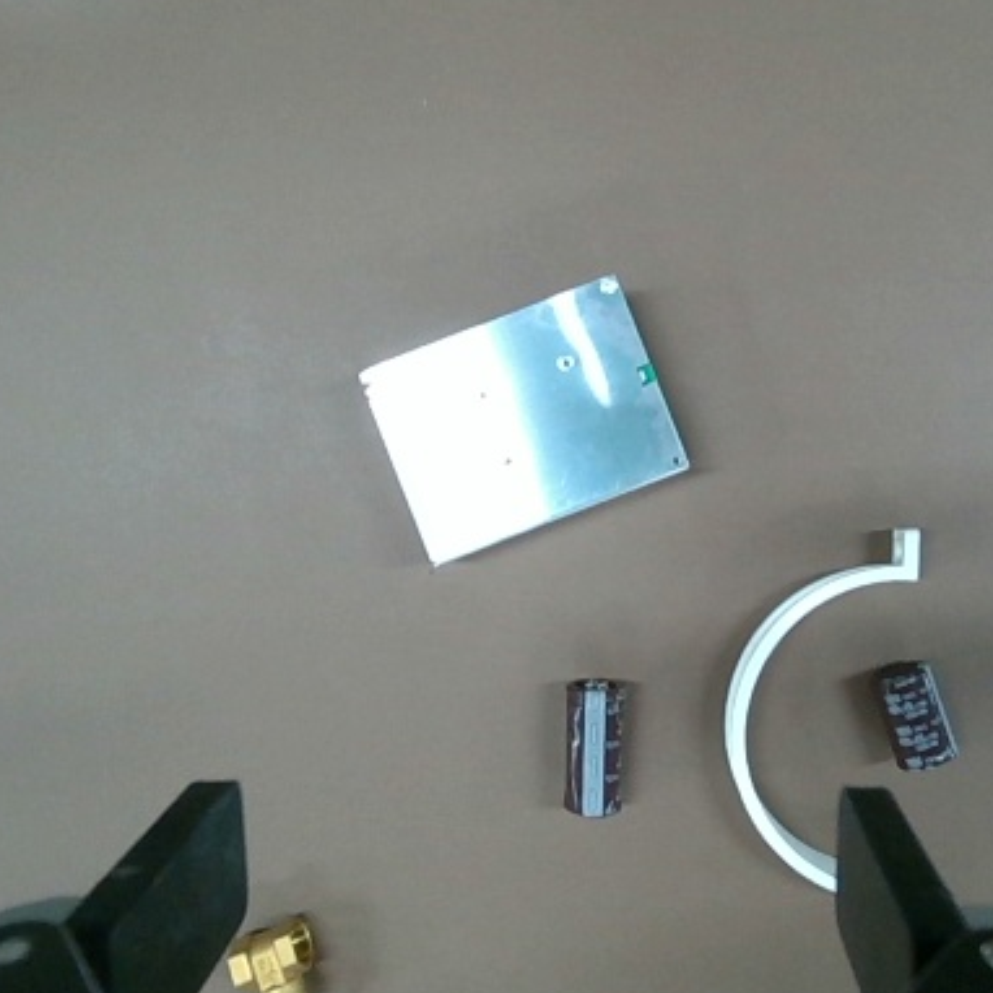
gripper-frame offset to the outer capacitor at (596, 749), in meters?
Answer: 0.006 metres right, 0.105 metres down and 0.312 metres forward
